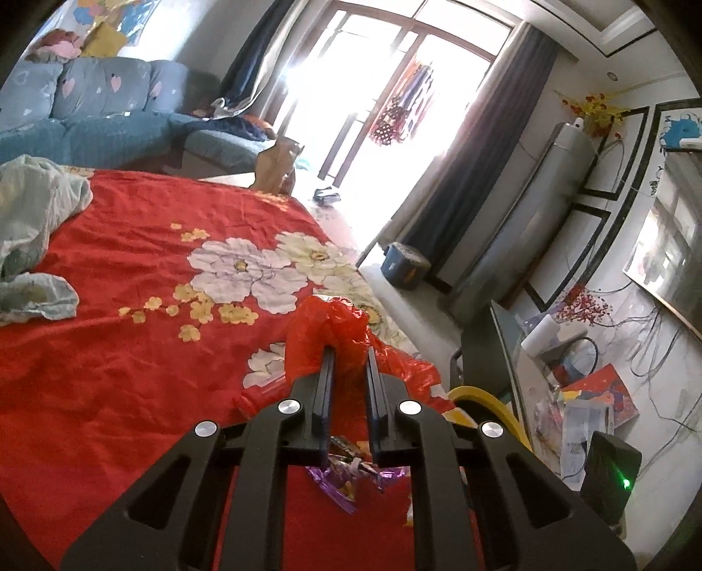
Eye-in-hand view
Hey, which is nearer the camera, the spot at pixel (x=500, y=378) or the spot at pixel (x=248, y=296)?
The spot at pixel (x=248, y=296).

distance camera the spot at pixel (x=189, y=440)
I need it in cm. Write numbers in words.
Six centimetres.

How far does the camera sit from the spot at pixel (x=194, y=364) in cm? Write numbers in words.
Twenty centimetres.

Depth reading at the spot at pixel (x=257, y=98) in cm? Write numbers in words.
Two hundred one centimetres.

